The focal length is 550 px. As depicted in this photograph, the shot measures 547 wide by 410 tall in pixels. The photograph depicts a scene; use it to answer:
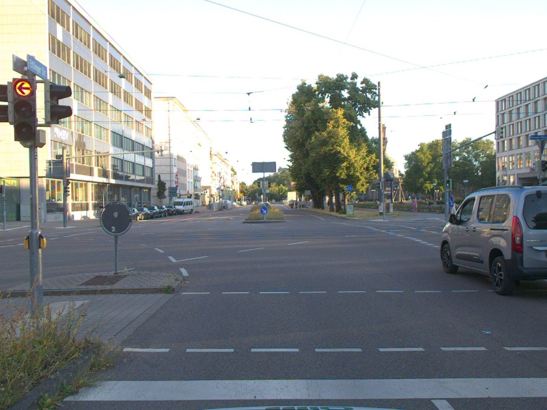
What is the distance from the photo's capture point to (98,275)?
1154 centimetres

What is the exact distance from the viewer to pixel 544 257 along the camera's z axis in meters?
8.60

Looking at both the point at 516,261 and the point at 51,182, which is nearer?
the point at 516,261

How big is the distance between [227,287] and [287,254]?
6.35 metres

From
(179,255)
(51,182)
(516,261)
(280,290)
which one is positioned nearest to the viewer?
(516,261)

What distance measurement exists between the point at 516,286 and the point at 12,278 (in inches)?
410

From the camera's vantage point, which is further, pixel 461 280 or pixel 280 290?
pixel 461 280

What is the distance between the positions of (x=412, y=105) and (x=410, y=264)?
1113 centimetres

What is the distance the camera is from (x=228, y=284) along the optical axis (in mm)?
10767

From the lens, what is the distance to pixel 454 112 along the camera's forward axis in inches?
1031

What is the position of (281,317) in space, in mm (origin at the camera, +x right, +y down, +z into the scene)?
(117, 1495, 7720)

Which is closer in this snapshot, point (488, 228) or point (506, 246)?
point (506, 246)

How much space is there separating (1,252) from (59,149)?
129ft

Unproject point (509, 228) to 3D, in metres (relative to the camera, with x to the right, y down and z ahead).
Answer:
(4.02, 0.38, 9.33)

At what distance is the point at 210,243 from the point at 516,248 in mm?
13388

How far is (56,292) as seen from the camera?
9.68 metres

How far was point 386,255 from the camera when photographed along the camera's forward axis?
15881mm

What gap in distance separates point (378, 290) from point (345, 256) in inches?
227

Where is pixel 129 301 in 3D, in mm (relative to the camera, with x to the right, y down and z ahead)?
(-2339, 1491, 9019)

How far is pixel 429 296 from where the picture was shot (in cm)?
940

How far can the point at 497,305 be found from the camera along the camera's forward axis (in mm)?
8625

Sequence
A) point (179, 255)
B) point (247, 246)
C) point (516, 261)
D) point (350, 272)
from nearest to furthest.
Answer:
point (516, 261) < point (350, 272) < point (179, 255) < point (247, 246)

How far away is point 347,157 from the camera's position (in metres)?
56.5
